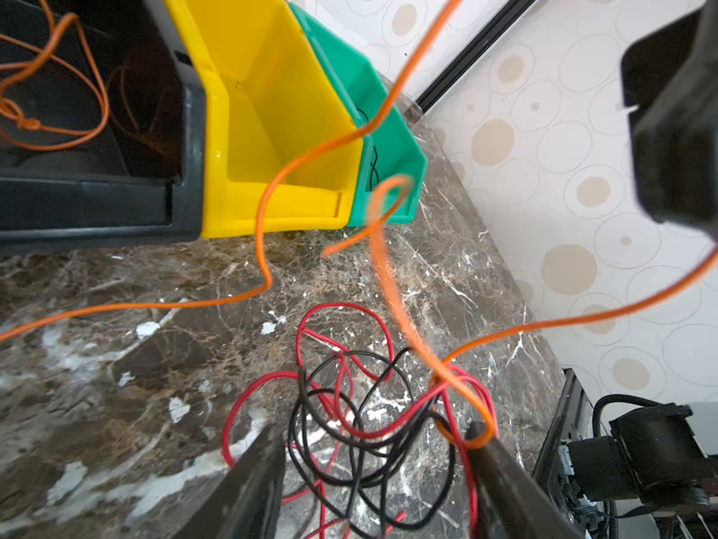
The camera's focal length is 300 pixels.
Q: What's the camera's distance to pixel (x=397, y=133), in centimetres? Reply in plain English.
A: From the lens, pixel (x=397, y=133) is about 33.9 centimetres away.
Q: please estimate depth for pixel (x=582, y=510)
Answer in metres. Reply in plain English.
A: Looking through the camera, pixel (x=582, y=510) is about 0.343 metres away.
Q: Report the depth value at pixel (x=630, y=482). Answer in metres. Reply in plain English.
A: The depth of pixel (x=630, y=482) is 0.323 metres.
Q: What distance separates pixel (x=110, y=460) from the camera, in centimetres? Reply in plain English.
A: Pixel (x=110, y=460) appears at a camera distance of 12.5 centimetres.
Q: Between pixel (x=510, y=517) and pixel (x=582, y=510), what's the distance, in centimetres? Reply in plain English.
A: The direct distance between pixel (x=510, y=517) and pixel (x=582, y=510) works out to 42.4 centimetres.
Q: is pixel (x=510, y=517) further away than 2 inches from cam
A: Yes.
